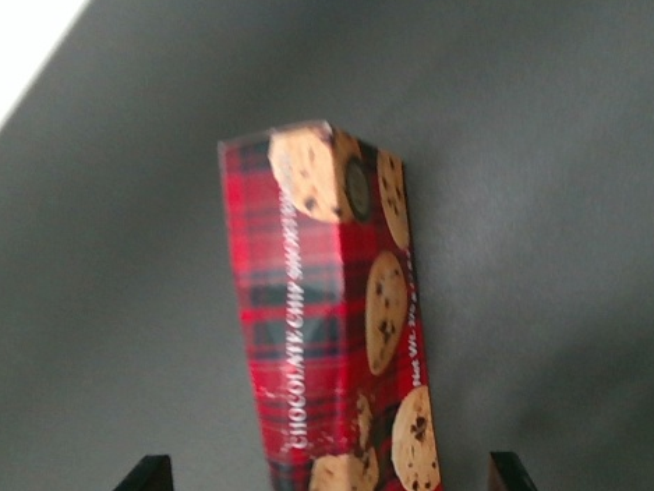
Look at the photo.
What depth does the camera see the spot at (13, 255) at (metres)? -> About 0.336 m.
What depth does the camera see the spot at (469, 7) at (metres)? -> About 0.252 m.
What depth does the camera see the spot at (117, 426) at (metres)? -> About 0.307 m.
